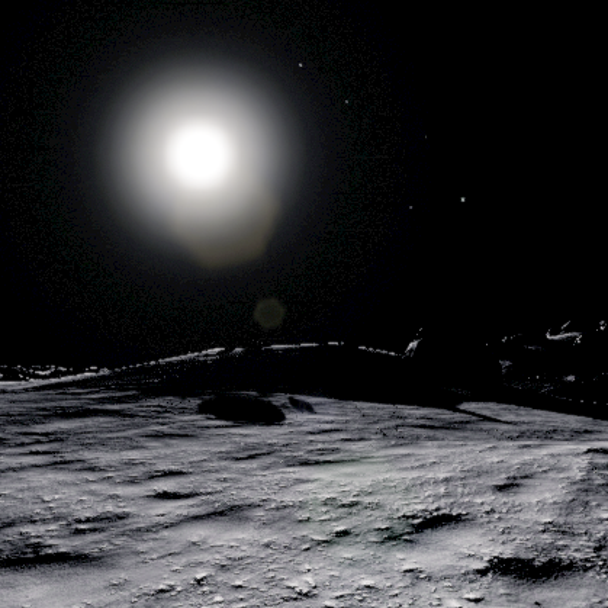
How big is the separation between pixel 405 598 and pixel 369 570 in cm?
45

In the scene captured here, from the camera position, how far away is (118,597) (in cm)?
297

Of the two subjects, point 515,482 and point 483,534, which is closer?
point 483,534

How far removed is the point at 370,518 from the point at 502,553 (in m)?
1.27

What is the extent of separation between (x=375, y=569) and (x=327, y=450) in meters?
4.82

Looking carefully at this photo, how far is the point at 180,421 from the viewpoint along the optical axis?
11050mm

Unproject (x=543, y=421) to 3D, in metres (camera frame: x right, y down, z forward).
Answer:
(5.93, 3.02, 11.47)

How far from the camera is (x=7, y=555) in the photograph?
3.90 m

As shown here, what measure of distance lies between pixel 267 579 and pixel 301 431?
6585 mm

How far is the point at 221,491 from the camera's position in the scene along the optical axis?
5656 mm

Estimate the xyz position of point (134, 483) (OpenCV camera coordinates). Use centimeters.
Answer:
(-235, 252, 608)

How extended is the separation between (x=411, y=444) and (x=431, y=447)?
487 millimetres

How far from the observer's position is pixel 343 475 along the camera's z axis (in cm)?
600

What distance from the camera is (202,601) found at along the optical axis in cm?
283

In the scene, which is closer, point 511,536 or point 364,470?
point 511,536

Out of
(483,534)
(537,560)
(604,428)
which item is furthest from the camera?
(604,428)

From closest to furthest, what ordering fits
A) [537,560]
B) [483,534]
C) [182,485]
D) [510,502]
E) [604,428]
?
[537,560], [483,534], [510,502], [182,485], [604,428]

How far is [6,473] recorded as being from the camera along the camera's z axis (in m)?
6.72

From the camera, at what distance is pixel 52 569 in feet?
11.5

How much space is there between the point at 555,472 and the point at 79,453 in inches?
298

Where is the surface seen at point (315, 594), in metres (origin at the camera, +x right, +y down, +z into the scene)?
(0.08, 1.91, 2.83)

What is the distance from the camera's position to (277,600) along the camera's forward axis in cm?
279

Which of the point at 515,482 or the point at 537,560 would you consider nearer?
the point at 537,560
